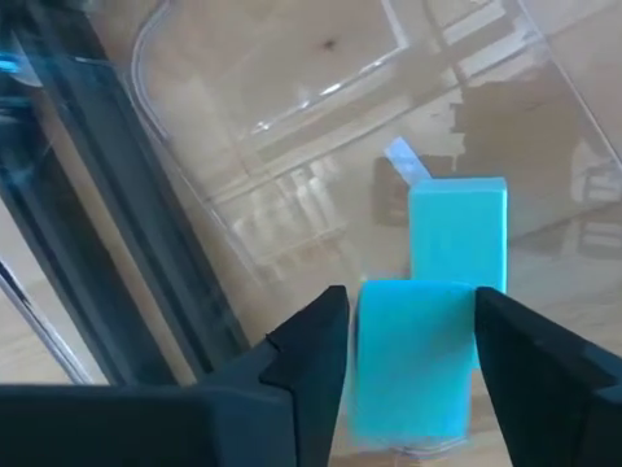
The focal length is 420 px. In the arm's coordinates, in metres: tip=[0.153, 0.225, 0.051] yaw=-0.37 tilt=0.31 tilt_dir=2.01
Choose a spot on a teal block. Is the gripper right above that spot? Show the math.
Teal block: pixel (415, 363)
Going straight down, the gripper lands at: (410, 311)
Offset right in the picture ≈ 0.002 m
Offset up in the picture ≈ -0.013 m
Picture right, in the arm's axes = (cos(yaw), sin(yaw)) = (cos(-0.37), sin(-0.37)) = (0.932, -0.362)
Picture up, in the arm's axes = (-sin(yaw), cos(yaw)) = (0.362, 0.932)
Move = offset right * picture right + offset up * picture up = 0.002 * (0.932, -0.362) + (-0.013) * (0.362, 0.932) = (-0.003, -0.013) m
Goal = tip + move = (0.153, 0.225) + (-0.003, -0.013) = (0.150, 0.212) m
Length of the move = sqrt((-0.003)^2 + (-0.013)^2) = 0.013 m
Lined up (within 0.02 m)? 0.013 < 0.02, so yes
